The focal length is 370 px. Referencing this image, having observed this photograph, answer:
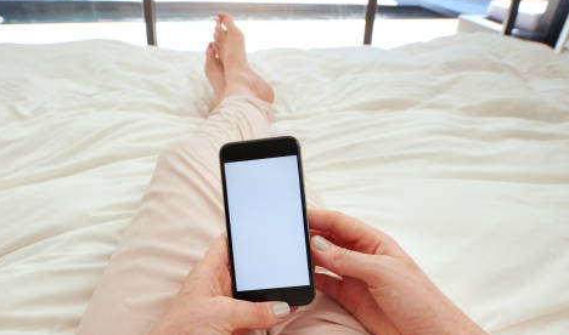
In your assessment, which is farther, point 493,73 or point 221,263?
point 493,73

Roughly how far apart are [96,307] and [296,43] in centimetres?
304

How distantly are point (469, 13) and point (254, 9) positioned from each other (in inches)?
95.6

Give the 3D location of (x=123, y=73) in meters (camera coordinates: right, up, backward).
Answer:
(-0.47, 0.28, -1.05)

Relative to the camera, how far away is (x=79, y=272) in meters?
0.45

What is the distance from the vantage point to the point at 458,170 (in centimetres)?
71

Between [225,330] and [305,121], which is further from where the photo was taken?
[305,121]

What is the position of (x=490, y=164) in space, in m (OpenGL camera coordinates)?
(0.38, 0.01, -0.74)

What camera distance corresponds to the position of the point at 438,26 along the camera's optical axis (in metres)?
3.87

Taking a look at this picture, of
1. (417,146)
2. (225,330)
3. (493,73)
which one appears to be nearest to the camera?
(225,330)

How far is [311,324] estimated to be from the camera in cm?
44

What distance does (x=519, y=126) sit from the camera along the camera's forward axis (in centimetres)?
86

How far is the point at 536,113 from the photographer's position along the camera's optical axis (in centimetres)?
93

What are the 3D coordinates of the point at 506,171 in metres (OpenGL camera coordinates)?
(0.39, -0.01, -0.71)

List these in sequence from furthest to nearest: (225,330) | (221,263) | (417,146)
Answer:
(417,146)
(221,263)
(225,330)

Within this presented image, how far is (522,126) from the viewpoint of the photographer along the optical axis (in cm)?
86

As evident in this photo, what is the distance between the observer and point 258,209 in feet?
1.43

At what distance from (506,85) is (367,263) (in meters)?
0.87

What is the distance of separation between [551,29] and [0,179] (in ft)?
10.9

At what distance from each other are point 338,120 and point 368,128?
7 centimetres

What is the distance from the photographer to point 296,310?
44 centimetres

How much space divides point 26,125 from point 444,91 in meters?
1.03
